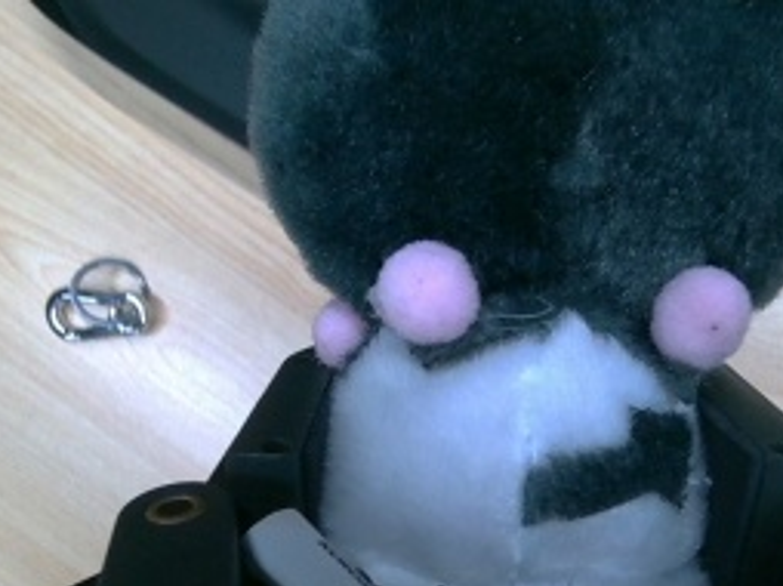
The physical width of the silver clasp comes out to 0.045 meters.
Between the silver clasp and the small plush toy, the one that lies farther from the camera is the silver clasp.
